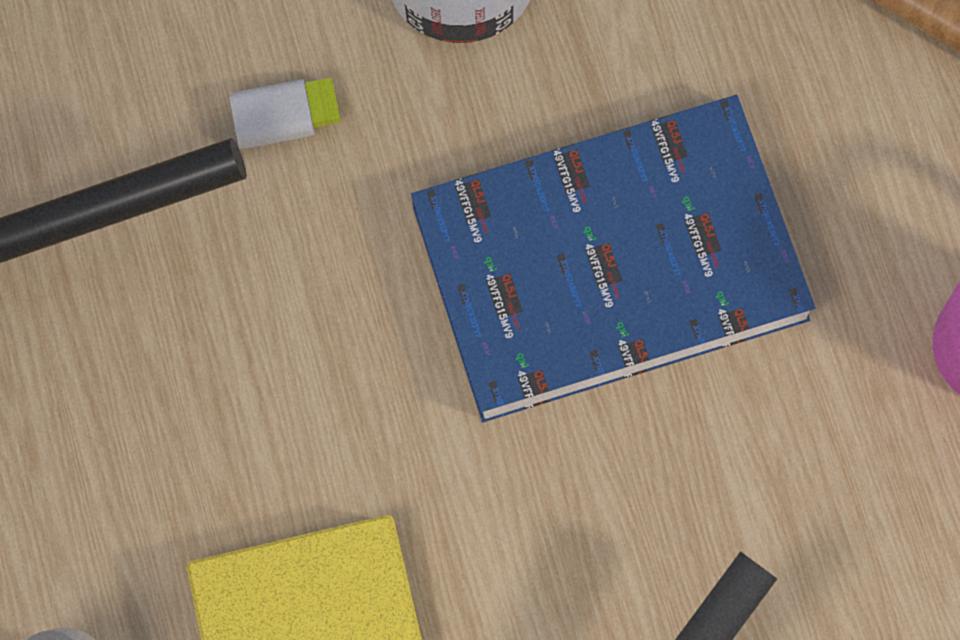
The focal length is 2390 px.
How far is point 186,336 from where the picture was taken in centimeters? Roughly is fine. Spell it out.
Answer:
One hundred twenty-four centimetres
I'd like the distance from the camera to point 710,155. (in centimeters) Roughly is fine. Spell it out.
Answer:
One hundred twenty-four centimetres
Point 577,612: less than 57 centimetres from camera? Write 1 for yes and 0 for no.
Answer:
0
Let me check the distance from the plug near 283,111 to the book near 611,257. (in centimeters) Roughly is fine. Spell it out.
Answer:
Nineteen centimetres
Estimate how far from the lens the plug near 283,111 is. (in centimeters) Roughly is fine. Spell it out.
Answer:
One hundred twenty-six centimetres
